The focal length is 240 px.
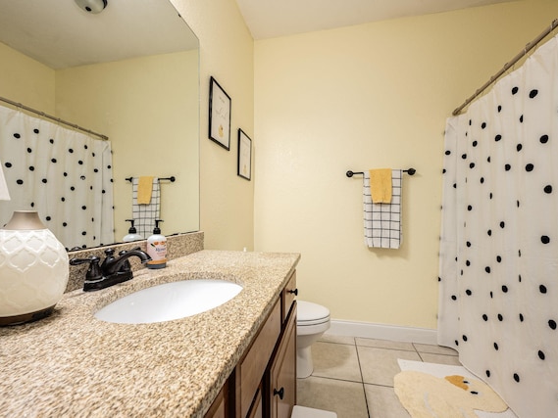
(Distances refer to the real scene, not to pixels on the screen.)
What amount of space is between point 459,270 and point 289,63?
2055mm

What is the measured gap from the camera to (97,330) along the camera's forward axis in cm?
41

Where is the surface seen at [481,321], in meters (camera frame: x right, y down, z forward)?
(1.19, 0.66, 1.44)

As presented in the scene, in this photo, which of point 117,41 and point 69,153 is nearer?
point 69,153

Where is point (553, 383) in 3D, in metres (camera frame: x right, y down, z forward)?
(1.11, 0.71, 1.00)

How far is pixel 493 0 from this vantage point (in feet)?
5.65

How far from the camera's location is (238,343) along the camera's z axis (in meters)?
0.37

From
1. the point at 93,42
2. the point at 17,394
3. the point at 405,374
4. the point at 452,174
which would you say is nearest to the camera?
the point at 17,394

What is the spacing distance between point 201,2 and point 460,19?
184 cm

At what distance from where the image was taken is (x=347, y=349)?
1.76 m

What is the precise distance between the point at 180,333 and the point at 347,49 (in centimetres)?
227

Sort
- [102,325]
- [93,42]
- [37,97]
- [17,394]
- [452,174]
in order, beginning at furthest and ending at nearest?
1. [452,174]
2. [93,42]
3. [37,97]
4. [102,325]
5. [17,394]

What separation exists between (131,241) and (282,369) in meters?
0.69

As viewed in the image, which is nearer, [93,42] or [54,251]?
[54,251]

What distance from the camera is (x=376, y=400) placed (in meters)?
1.29

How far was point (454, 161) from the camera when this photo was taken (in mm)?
1761

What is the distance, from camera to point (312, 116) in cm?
202

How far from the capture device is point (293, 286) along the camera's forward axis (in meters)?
1.07

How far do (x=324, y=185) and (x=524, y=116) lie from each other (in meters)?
1.17

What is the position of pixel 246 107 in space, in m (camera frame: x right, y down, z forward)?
(-0.26, -0.83, 1.96)

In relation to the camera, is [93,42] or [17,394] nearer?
[17,394]

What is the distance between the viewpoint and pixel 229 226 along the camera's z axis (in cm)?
166

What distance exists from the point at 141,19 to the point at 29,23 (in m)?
0.44
